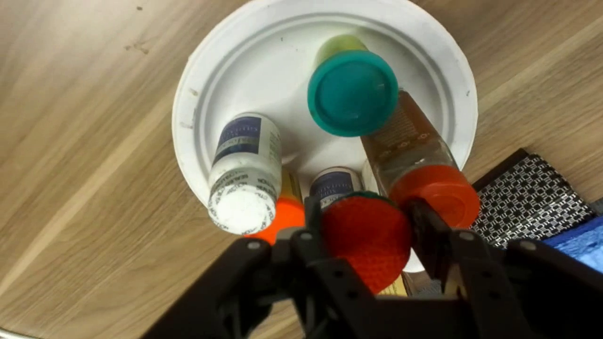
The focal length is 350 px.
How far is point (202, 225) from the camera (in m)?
0.32
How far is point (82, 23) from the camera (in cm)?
21.8
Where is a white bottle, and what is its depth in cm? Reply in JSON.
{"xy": [246, 182], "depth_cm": 19.1}
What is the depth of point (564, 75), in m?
0.25
